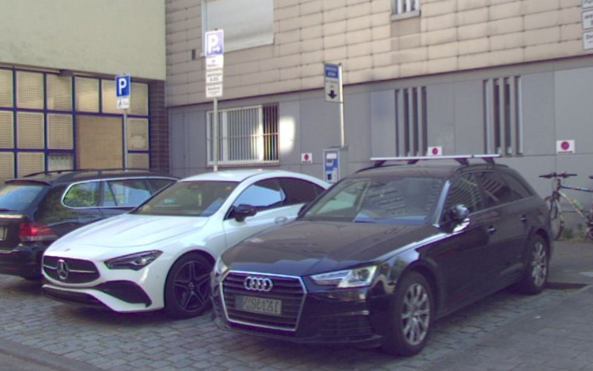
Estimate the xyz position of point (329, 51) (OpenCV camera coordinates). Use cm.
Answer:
(68, -271, 1490)

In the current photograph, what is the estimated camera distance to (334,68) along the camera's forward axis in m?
13.9

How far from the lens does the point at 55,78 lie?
54.0 feet

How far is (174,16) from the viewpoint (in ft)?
59.8

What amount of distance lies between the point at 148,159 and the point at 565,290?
12477mm

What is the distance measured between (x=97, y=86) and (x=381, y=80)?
23.8 ft

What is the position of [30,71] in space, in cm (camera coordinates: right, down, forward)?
(-596, -249, 1602)

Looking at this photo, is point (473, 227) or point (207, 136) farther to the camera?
point (207, 136)

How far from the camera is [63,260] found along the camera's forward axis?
704cm

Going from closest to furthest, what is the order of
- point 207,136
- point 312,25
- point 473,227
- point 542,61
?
point 473,227, point 542,61, point 312,25, point 207,136

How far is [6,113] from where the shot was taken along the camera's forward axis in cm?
1560

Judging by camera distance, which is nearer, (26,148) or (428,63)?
(428,63)

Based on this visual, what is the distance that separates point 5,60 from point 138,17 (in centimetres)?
376

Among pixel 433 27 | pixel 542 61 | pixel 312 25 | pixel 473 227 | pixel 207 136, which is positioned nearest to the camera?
pixel 473 227

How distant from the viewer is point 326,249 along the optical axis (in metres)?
5.52

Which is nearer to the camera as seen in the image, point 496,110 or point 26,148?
point 496,110

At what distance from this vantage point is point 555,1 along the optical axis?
11765mm

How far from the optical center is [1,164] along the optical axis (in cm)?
1553

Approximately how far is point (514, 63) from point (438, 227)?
703 centimetres

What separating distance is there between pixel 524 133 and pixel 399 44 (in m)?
2.97

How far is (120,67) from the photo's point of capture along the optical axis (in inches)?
688

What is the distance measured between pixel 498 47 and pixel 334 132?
395 centimetres

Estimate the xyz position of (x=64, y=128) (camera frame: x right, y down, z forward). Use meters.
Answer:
(-5.38, -1.29, 16.65)
